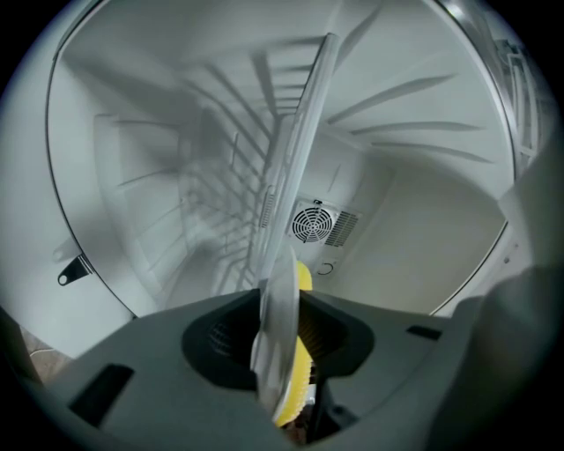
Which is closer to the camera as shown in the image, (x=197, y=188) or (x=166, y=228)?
(x=166, y=228)

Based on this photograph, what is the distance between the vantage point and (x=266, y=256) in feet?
0.320

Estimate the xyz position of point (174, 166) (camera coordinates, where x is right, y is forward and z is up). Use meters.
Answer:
(-0.162, 0.161, 0.091)

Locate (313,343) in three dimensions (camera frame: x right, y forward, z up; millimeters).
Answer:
(21, 69, -76)

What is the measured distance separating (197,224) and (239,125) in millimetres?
213

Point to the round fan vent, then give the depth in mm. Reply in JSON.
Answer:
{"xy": [311, 224], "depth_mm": 259}

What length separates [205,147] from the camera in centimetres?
18.9

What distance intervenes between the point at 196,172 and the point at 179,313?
0.236 metres

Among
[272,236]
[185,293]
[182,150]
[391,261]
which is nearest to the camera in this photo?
[272,236]

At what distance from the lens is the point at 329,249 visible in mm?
307

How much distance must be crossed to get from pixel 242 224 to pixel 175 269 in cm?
16.9

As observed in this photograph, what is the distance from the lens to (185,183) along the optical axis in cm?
20.0

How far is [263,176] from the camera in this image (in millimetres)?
221

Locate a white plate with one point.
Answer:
(285, 299)

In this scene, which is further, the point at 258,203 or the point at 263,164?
the point at 258,203

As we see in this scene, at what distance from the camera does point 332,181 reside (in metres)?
0.226

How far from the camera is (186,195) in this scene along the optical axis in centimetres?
21.2

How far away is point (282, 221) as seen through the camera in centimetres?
7.2

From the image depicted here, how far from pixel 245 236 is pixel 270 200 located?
0.102 meters
